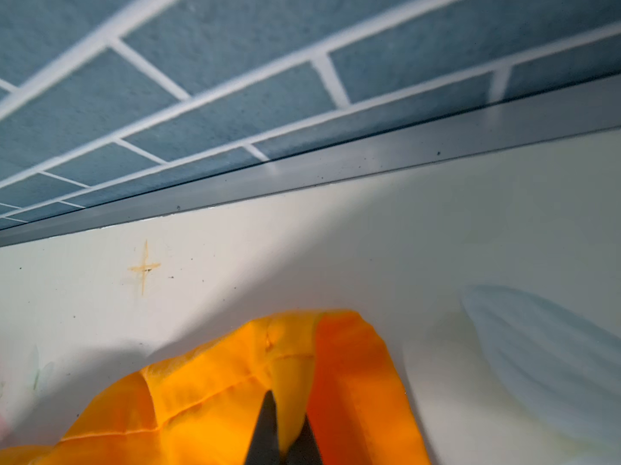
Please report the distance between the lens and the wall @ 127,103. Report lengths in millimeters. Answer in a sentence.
The wall @ 127,103 has a depth from the camera of 127 millimeters.
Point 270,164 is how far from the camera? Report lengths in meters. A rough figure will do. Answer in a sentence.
Point 270,164 is at a depth of 0.18 meters.
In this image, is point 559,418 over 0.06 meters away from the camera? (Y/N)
Y
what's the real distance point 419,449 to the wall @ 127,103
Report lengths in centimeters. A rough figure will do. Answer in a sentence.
Point 419,449 and the wall @ 127,103 sit about 18 centimeters from each other.
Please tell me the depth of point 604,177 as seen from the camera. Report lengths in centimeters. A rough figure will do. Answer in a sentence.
From the viewpoint of this photo, point 604,177 is 12 centimeters away.
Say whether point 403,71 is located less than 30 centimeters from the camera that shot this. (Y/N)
Y
